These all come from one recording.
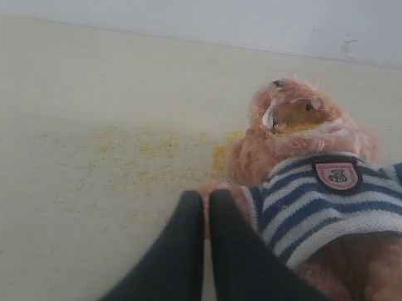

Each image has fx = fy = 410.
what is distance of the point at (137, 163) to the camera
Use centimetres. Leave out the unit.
41.2
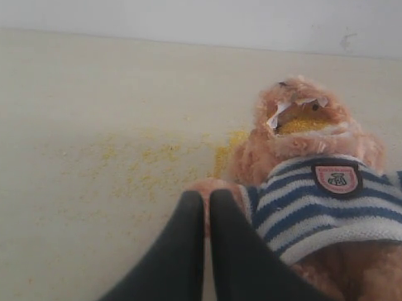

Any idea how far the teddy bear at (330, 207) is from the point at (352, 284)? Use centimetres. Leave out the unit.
4.5
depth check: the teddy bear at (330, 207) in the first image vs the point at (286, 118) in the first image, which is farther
point at (286, 118) in the first image
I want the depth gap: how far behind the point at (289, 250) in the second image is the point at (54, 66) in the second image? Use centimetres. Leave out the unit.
33.5
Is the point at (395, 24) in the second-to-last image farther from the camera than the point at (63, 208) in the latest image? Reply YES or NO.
YES.
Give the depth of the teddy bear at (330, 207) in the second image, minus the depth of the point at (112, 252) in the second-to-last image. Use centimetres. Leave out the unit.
-6.4
